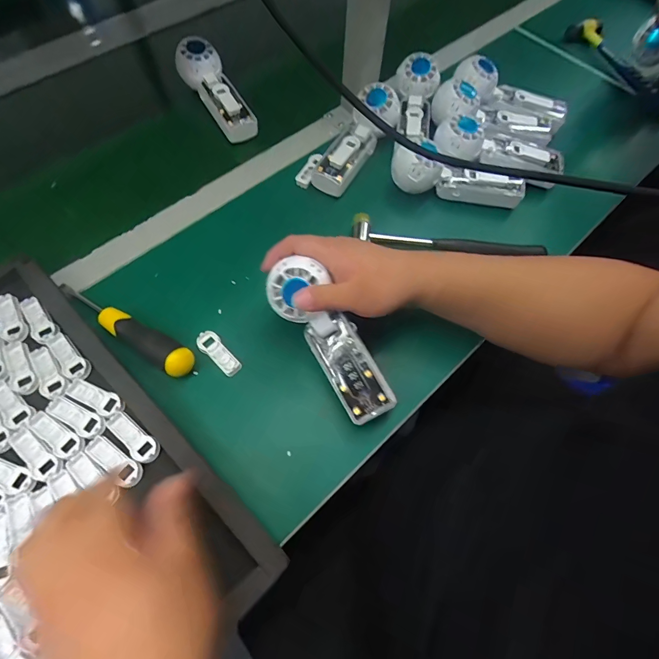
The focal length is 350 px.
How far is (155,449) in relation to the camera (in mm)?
326

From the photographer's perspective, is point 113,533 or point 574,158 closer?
point 113,533

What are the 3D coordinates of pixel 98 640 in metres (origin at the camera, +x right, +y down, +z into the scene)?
(-0.121, 0.163, 0.182)

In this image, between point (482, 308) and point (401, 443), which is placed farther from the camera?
point (401, 443)

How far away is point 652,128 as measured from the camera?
22.37 inches

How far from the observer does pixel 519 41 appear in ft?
2.11

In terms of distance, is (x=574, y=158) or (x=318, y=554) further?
(x=574, y=158)

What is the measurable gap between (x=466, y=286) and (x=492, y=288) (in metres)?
0.03

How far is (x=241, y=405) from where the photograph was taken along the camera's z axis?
1.262ft

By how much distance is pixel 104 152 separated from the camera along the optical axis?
0.48m

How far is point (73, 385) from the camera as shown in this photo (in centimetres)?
34.4

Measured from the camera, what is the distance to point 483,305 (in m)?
0.35

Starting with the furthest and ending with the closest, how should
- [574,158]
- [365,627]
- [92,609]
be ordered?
[574,158] > [365,627] > [92,609]

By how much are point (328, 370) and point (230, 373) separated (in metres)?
0.10

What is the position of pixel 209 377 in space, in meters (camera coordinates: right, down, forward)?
(-0.128, 0.052, 0.378)

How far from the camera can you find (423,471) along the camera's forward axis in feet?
1.24

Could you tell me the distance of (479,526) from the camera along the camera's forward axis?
355mm

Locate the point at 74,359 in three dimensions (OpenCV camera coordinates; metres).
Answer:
(-0.258, 0.031, 0.354)

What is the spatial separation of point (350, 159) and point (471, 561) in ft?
1.58

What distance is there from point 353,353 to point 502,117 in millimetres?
414

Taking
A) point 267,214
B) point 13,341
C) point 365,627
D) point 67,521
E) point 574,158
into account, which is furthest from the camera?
point 574,158

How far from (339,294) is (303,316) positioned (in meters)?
0.05

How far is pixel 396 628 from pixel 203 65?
0.71m
